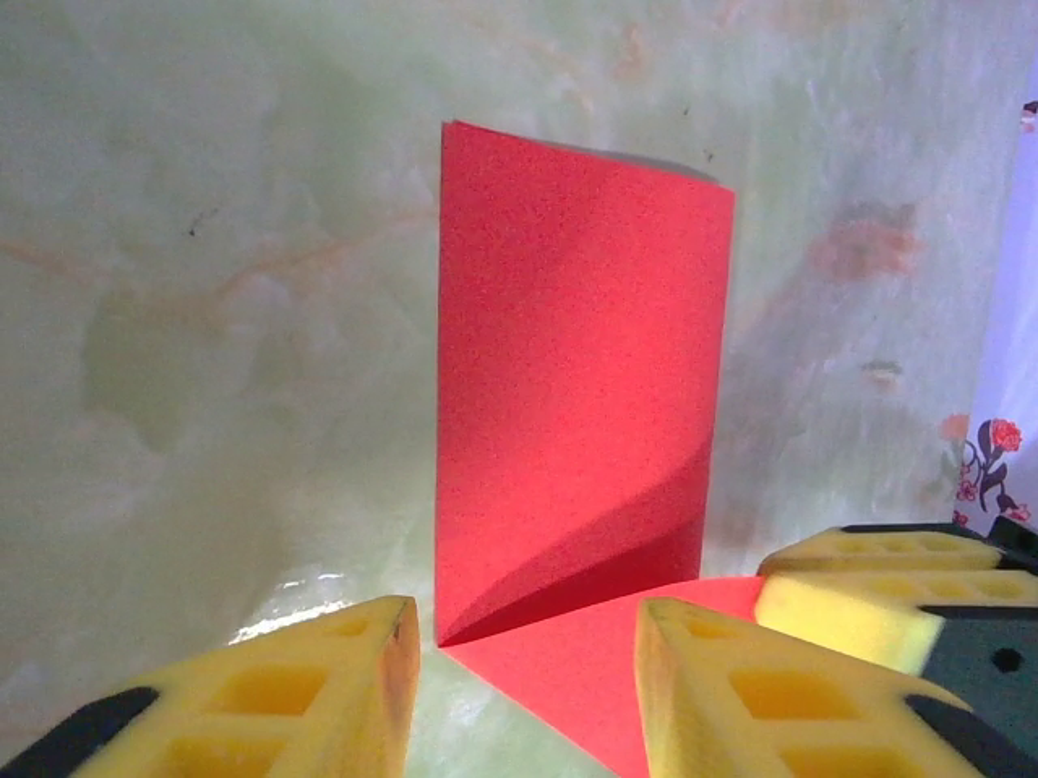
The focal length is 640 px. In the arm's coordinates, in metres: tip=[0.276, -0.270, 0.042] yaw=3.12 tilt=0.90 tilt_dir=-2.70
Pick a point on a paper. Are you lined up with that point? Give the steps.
Paper: at (586, 260)
Going straight down, the gripper lands at: (402, 534)
Offset right in the picture ≈ 0.049 m
Offset up in the picture ≈ 0.051 m
Picture right, in the arm's axes = (cos(yaw), sin(yaw)) = (cos(3.12), sin(3.12)) = (-1.000, 0.022)
Picture up, in the arm's axes = (-sin(yaw), cos(yaw)) = (-0.022, -1.000)
Move = offset right × picture right + offset up × picture up = 0.049 × (-1.000, 0.022) + 0.051 × (-0.022, -1.000) = (-0.050, -0.050) m
New position = tip + move = (0.276, -0.270) + (-0.050, -0.050) = (0.226, -0.320) m
Distance to move = √((-0.050)² + (-0.050)²) = 0.071 m
Lined up (within 0.02 m)? 0.071 ≥ 0.02, so no
